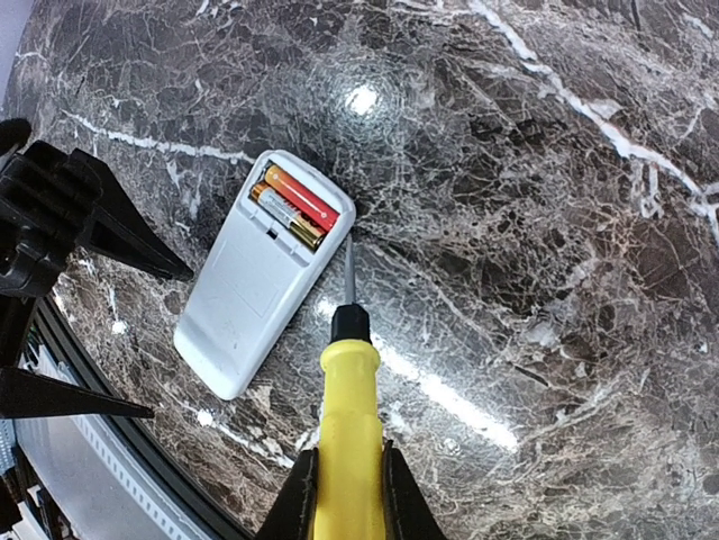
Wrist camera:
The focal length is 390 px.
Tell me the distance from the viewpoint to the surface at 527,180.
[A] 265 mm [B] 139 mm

B

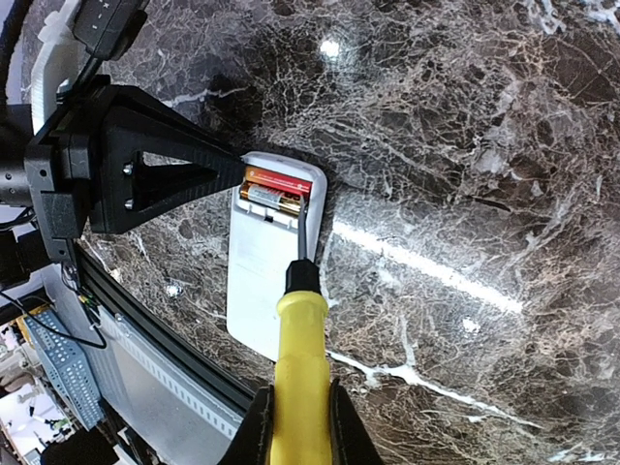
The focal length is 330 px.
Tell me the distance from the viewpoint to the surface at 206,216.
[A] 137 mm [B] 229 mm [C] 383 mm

B

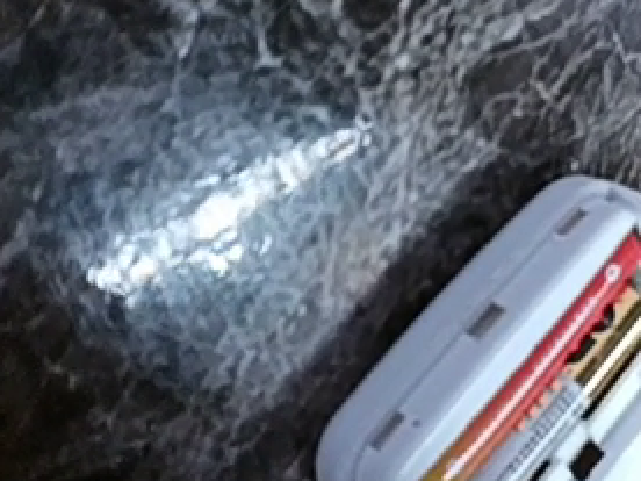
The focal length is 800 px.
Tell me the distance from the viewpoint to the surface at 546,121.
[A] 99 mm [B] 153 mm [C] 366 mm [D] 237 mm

A

